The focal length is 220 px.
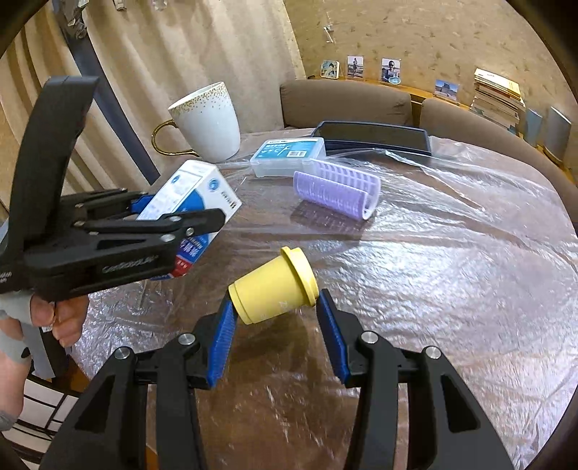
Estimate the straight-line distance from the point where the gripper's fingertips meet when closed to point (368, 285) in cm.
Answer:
6.3

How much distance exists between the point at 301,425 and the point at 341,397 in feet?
0.097

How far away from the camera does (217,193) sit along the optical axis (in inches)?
5.82

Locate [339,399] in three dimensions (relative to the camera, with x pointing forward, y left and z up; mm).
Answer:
(104, -35, -91)

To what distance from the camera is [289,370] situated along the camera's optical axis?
12.4 cm

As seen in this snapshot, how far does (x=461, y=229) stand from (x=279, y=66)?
1.594m

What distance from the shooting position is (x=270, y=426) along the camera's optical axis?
0.335 feet

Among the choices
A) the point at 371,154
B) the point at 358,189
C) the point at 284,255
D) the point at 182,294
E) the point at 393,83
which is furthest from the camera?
the point at 393,83

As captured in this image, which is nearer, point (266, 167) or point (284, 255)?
point (284, 255)

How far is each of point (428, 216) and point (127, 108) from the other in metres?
1.317

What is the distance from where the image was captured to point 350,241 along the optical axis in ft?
0.554

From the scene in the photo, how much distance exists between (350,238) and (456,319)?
10.4 cm

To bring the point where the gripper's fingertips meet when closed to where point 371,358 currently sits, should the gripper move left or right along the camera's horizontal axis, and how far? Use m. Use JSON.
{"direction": "right", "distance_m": 0.031}

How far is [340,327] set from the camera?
0.082 meters

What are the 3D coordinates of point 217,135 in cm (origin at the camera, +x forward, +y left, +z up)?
(28.1, 8.8, 15.5)

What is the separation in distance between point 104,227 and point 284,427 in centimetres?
14.6

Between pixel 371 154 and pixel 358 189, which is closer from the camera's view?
pixel 358 189

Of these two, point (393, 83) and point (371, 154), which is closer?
point (371, 154)

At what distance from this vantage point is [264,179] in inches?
9.95

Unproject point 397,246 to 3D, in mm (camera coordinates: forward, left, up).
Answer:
(154, -91, -2)

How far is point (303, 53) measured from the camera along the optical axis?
1.199 m

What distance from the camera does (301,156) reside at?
22.1cm

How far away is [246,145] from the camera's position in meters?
0.326

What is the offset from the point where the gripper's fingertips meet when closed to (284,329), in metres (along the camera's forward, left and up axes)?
(0.013, -0.003, -0.021)

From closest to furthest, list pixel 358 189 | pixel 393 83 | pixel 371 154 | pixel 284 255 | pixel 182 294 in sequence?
1. pixel 284 255
2. pixel 358 189
3. pixel 182 294
4. pixel 371 154
5. pixel 393 83

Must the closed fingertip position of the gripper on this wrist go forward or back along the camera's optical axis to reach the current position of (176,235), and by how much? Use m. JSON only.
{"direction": "back", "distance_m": 0.024}
